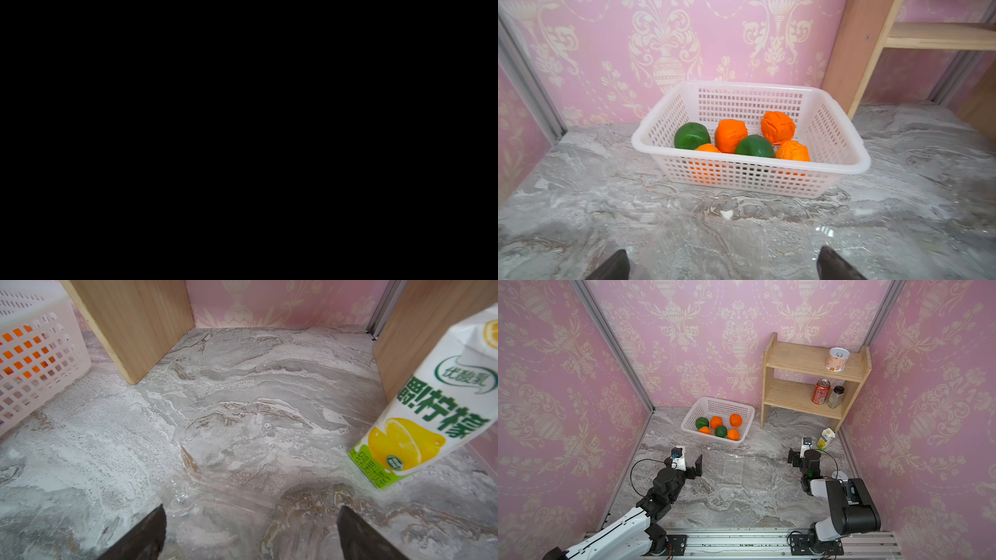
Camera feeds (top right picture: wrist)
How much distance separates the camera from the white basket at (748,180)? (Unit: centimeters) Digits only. 31.8
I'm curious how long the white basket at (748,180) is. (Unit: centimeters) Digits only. 35.0
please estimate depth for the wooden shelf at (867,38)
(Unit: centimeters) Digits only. 36.4
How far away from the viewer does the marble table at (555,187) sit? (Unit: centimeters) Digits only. 36.3
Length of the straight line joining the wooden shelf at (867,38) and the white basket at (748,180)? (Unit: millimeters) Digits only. 339
